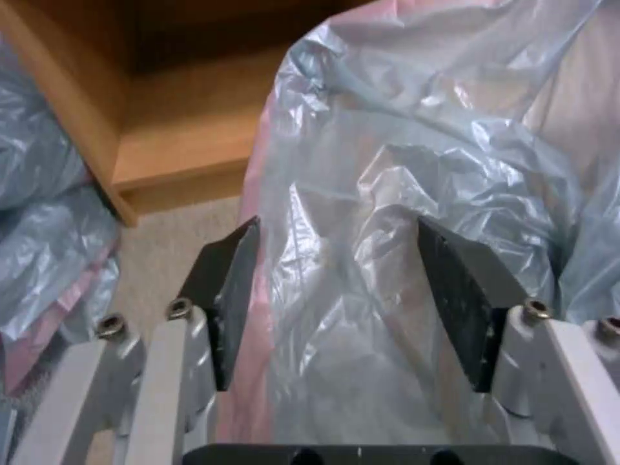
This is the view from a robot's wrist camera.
Between the point at (29, 391) and the point at (144, 137), the greater distance from the camera belongs to the point at (144, 137).
The range from the camera to the wooden bedside cabinet at (174, 148) is 45.8 centimetres.
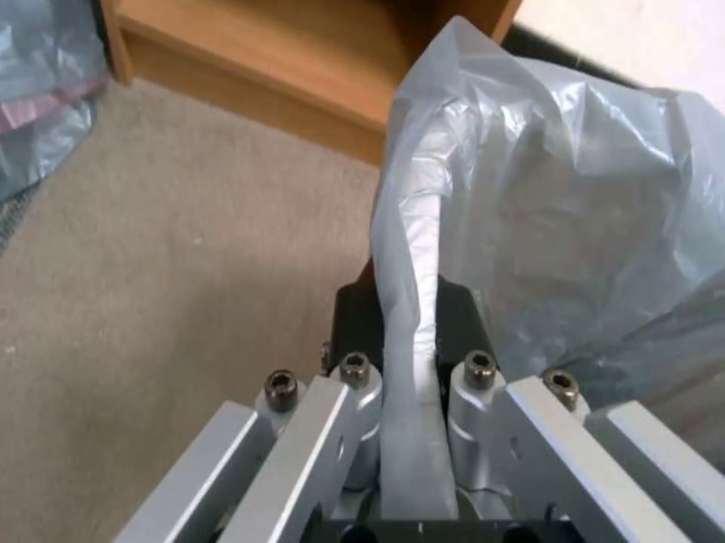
Between the point at (262, 280) and the bag at (411, 301), the greater distance from the camera belongs to the point at (262, 280).
The range from the camera to the point at (467, 409) is 8.9 centimetres.
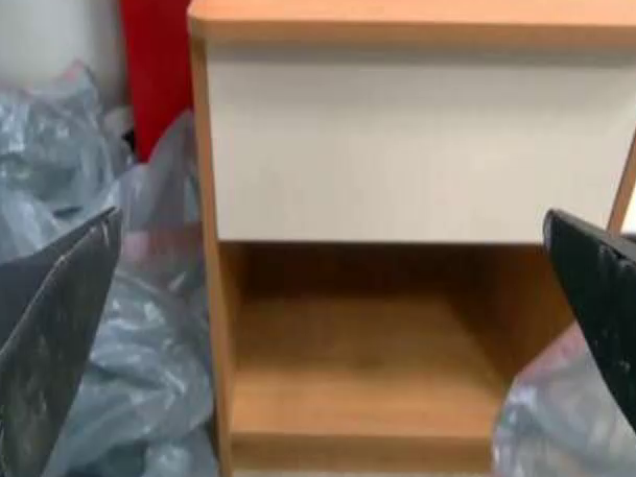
Between the point at (305, 311) and the point at (401, 150), the greater distance from the camera belongs to the point at (305, 311).
The range from the camera to the point at (248, 363) is 67.1 centimetres.
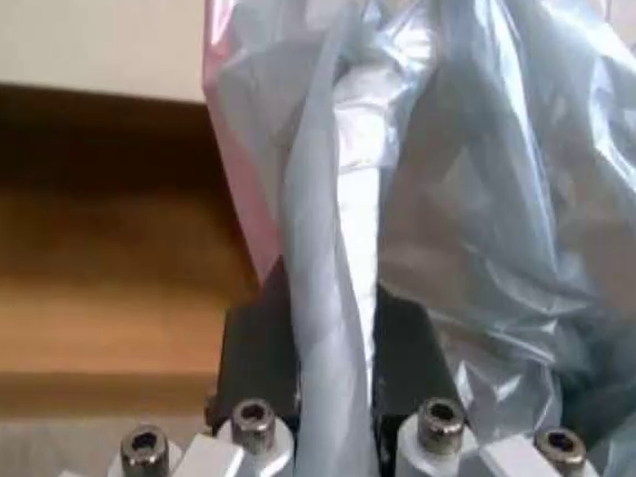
Between the point at (7, 102) and the point at (325, 396), the greater distance from the camera belongs to the point at (7, 102).
The range from the camera to the point at (53, 226) is 54.4 centimetres.
